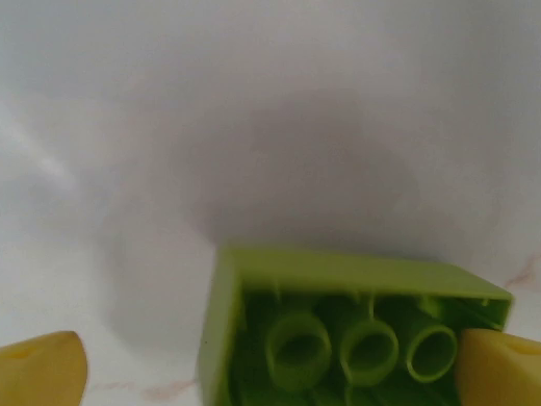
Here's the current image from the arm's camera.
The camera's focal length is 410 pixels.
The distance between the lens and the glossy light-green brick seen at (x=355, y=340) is 0.090 m.
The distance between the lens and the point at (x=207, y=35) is 0.105 m.
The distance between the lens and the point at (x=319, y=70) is 0.104 m.
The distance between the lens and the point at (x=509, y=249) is 0.108 m.
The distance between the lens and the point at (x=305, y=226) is 0.111 m.
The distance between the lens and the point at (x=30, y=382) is 0.074 m.
